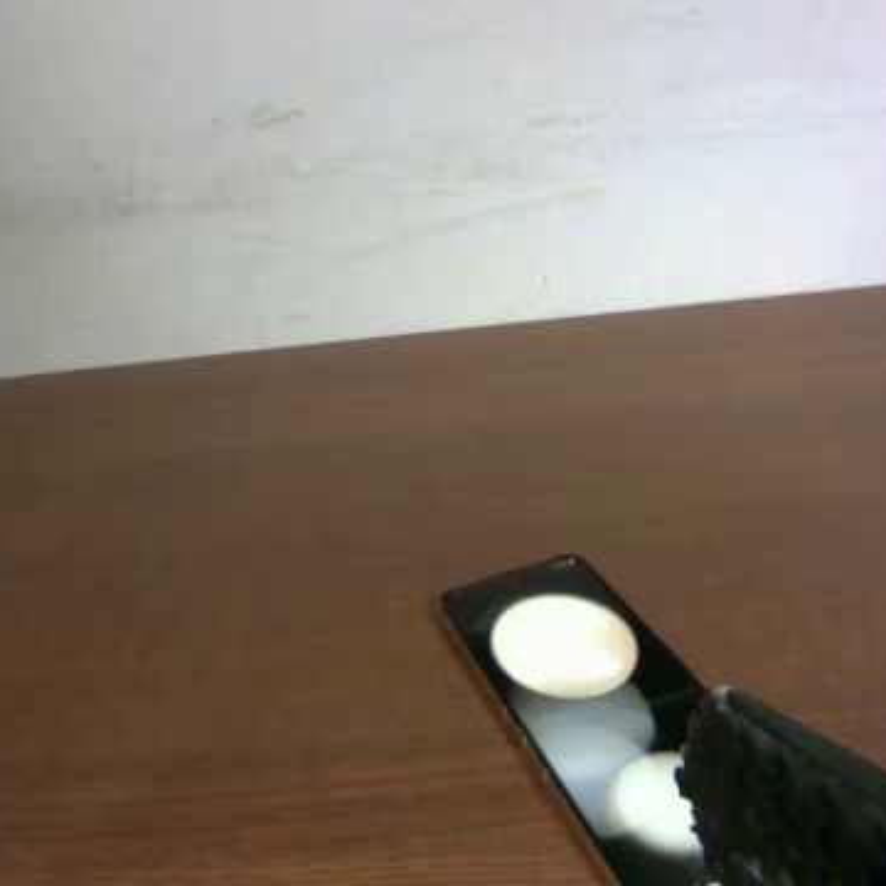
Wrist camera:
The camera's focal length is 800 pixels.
Centering the tool tip on the phone calls for a sideways translation of 10.3cm right.
Moving straight along its axis, the tool tip reaches the level of the phone after 16.6cm.
